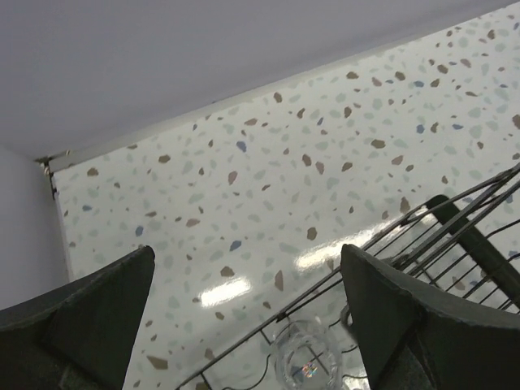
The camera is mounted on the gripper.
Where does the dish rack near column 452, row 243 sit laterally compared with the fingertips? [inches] right: 9.9 in
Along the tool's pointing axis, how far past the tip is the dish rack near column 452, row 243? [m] 0.144 m
